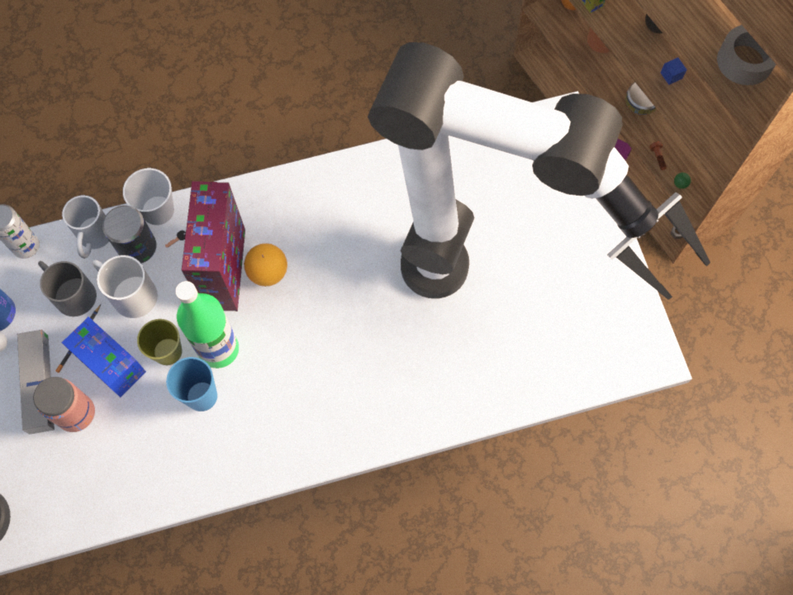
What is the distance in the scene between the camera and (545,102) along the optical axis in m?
1.99

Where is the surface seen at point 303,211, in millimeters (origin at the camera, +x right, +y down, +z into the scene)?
(-178, -164, 1906)

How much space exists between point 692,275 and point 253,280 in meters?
1.28

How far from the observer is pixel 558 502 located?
237.3 cm

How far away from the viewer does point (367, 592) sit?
2301 mm

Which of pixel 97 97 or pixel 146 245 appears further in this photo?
pixel 97 97

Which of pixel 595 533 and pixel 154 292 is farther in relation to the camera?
pixel 595 533

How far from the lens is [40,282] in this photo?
1.77 meters

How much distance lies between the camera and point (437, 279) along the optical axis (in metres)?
1.82

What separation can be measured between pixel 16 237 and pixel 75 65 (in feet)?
3.81

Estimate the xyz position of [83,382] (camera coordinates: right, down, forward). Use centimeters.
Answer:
(-56.5, 15.3, 179.0)

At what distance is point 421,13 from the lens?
9.354ft

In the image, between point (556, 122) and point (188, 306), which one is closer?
point (556, 122)

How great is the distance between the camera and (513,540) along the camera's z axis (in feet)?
7.68

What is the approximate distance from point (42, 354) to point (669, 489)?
4.823ft

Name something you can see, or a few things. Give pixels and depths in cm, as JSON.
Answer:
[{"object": "box", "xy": [104, 356], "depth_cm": 172.6}]

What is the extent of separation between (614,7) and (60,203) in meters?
1.50

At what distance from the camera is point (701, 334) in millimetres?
2518
